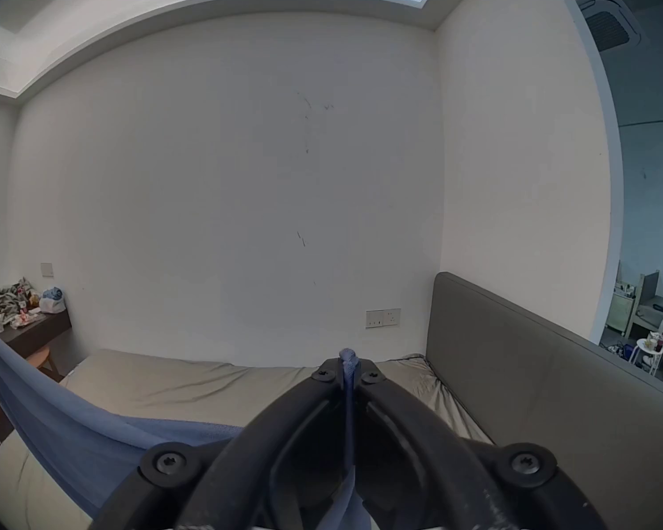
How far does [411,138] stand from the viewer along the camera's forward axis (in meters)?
1.07

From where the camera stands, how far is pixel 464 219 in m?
0.98

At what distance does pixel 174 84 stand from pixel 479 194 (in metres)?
1.54

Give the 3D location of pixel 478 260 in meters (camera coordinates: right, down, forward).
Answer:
(0.583, -0.014, 0.887)

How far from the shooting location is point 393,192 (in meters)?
1.12

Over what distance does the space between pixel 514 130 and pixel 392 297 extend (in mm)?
920

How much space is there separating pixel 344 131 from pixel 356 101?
0.17 meters

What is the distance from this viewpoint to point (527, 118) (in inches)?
21.04

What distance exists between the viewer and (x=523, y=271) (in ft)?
2.11

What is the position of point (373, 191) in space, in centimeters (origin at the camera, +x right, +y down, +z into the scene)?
(19.0, -33.9, 111.0)

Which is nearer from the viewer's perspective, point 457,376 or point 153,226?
point 457,376

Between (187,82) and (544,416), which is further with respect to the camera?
(187,82)

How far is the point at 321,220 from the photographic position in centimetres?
111.7

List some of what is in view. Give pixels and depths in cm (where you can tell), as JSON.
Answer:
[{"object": "grey headboard", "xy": [520, 361], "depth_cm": 57.9}, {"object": "shirt", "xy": [60, 403]}]

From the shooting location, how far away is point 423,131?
1065 millimetres

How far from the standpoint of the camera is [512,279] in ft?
2.28

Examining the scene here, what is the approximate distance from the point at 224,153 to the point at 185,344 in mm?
989
